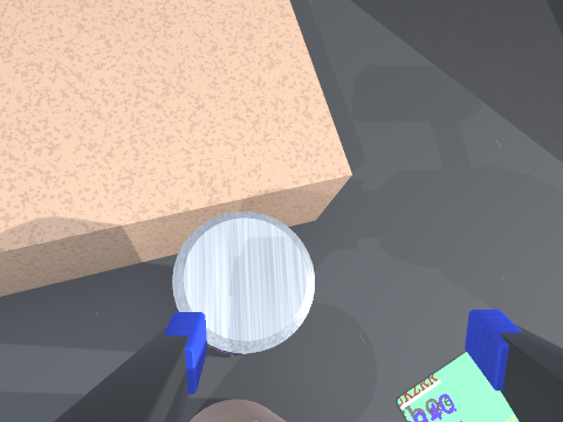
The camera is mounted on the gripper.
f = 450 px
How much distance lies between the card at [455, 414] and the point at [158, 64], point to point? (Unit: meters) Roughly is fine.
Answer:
0.28 m
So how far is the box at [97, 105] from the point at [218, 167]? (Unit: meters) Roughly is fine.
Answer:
0.07 m
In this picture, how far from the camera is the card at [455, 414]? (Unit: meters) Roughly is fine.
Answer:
0.29 m
